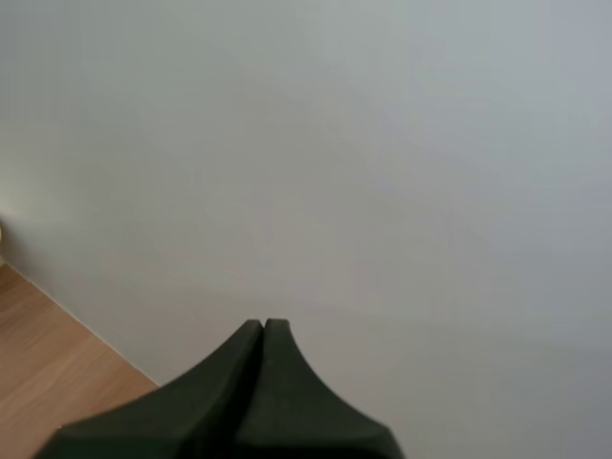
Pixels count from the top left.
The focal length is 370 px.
Q1. How far off is the spot at (x=290, y=115) from the spot at (x=489, y=183), in centimeters? Roughly is fine. Reply in plain English.
A1. Roughly 17 centimetres in a straight line.

Q2. how far is the spot at (x=382, y=65) from the spot at (x=246, y=151) in real life
Report lengths in centimeters. Roughly is fine. Reply in plain English.
A2. I'd say 14 centimetres.

Q3. How long would a straight line from the spot at (x=447, y=101) to the spot at (x=284, y=265) be, in centimeters? Roughly is fine. Reply in plain English.
A3. Straight line: 21 centimetres.

Q4. Check whether the distance from the camera to the spot at (x=590, y=372) exceeds 70 centimetres. Answer yes or no.
A4. No

Q5. How much farther from the camera is the spot at (x=290, y=115) than the spot at (x=447, y=101), in centimeters? Roughly is fine. Reply in plain English.
A5. Depth difference is 4 centimetres.

